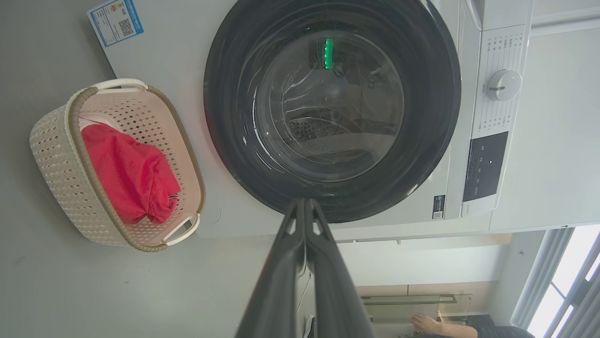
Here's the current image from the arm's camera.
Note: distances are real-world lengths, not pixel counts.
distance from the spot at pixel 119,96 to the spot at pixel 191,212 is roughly 8.4 inches
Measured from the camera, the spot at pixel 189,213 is 16.3 inches away.
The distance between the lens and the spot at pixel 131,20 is 14.3 inches.
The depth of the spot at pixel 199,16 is 13.7 inches.
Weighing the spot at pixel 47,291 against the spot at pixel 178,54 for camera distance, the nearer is the spot at pixel 47,291.
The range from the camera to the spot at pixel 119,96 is 12.9 inches.
